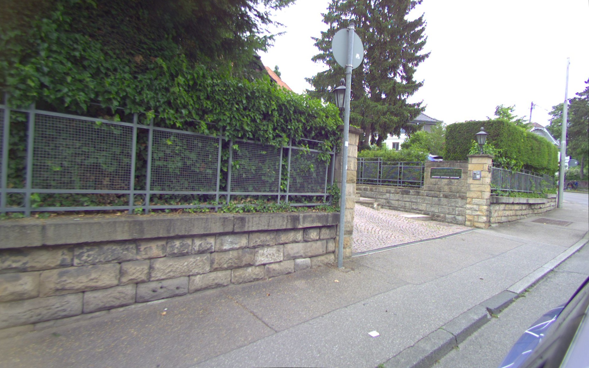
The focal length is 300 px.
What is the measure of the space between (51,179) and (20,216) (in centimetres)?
40

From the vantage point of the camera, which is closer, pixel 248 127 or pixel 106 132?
pixel 106 132

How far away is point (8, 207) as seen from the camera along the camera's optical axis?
96.4 inches

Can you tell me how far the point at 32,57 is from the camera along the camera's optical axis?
2544 millimetres

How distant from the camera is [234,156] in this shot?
3.85 meters

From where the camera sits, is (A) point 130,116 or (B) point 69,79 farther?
(A) point 130,116

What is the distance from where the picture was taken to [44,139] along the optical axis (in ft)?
8.84

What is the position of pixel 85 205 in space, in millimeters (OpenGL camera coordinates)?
(-1870, -217, -2781)

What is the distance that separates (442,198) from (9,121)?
10464 millimetres

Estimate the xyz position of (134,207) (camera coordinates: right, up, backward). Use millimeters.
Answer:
(-1565, -259, -3048)

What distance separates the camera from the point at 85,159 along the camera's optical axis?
2860 mm

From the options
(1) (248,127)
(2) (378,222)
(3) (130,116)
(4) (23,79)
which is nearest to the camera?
(4) (23,79)

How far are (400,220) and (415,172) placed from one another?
2.92 m

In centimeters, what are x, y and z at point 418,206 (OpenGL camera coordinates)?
(443, -87, -1056)

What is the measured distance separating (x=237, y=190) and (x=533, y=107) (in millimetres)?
41570

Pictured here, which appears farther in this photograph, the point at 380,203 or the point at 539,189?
the point at 539,189

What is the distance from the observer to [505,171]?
32.7ft

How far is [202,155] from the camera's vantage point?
3619 millimetres

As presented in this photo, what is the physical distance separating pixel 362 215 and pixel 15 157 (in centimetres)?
744

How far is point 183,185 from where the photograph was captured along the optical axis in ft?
11.5

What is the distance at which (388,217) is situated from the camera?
8.80 metres

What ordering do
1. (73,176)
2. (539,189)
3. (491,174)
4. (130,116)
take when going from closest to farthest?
1. (73,176)
2. (130,116)
3. (491,174)
4. (539,189)

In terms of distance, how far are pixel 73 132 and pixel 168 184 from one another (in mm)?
998
